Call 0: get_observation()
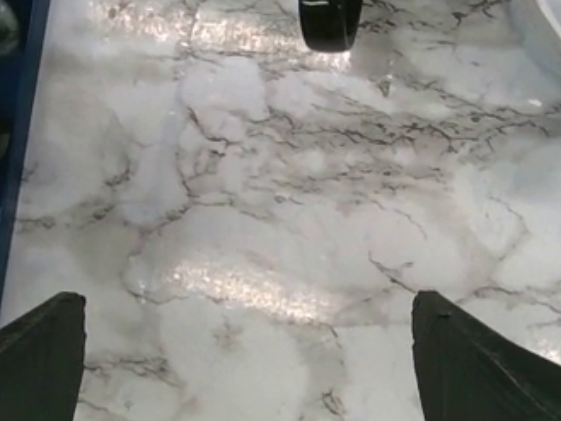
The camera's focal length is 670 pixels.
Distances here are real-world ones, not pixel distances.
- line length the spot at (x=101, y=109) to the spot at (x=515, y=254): 20.9 cm
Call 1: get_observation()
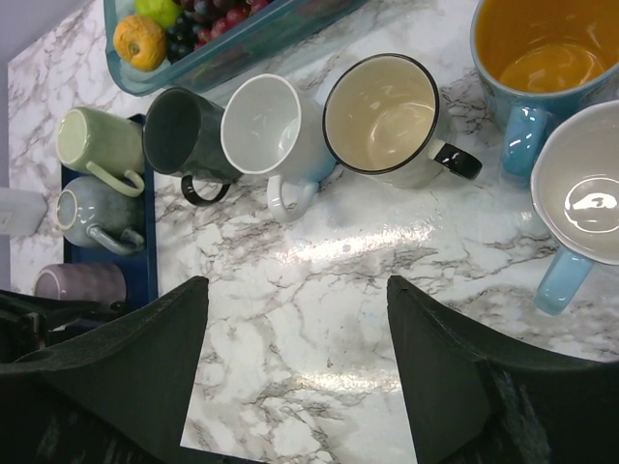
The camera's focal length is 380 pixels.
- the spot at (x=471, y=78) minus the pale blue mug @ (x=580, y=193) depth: 4.5 cm
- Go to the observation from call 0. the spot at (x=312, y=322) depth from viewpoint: 32.2 cm
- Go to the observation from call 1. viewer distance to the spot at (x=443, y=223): 33.2 cm
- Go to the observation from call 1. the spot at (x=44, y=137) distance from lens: 69.2 cm
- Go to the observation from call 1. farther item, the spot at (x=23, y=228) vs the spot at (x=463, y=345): the spot at (x=23, y=228)
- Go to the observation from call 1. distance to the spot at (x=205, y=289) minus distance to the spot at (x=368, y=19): -23.2 cm
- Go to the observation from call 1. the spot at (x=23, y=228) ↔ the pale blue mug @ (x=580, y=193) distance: 81.3 cm
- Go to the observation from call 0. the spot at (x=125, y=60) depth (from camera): 32.7 cm
